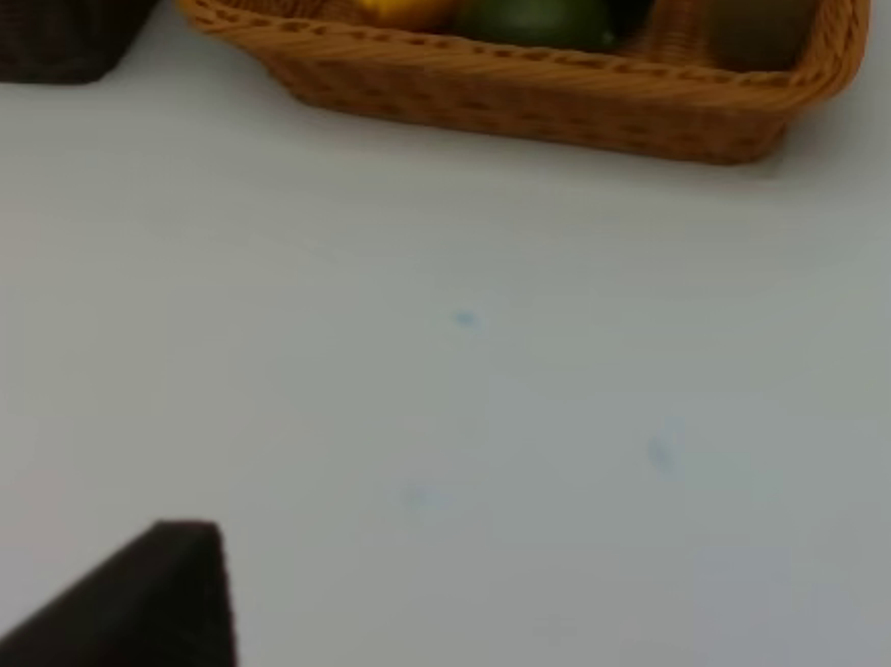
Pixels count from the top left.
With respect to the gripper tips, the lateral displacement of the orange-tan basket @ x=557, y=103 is 3.0 centimeters to the left.
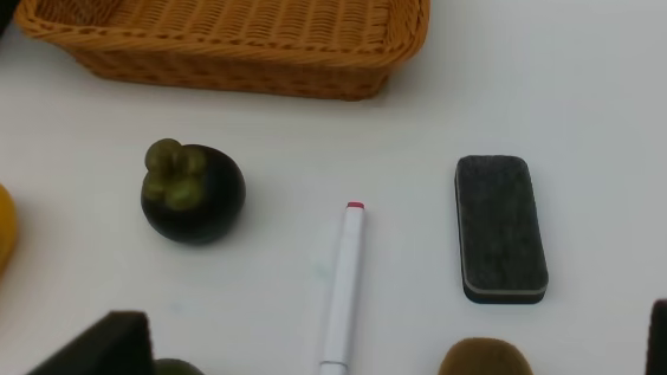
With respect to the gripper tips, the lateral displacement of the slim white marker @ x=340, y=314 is 2.6 centimeters to the left.
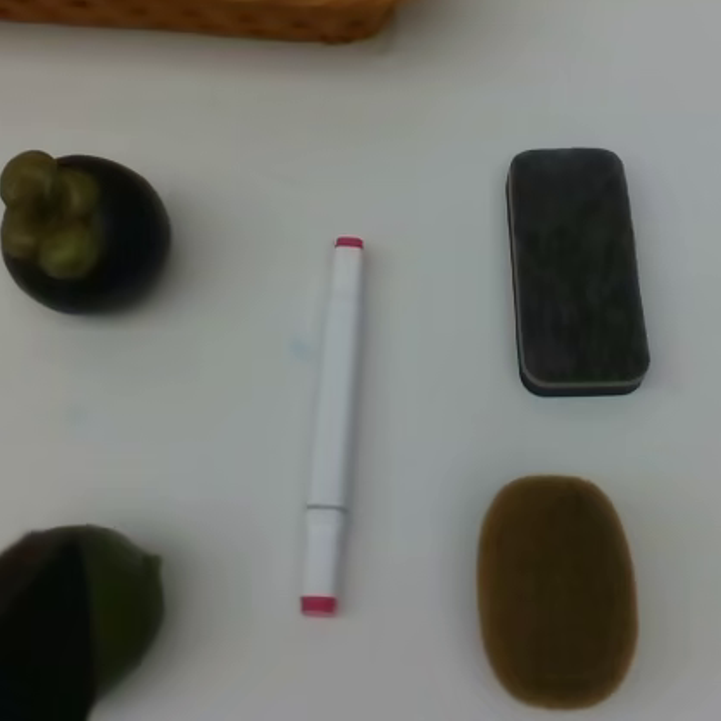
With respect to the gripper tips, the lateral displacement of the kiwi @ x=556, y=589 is 4.1 centimeters to the right.
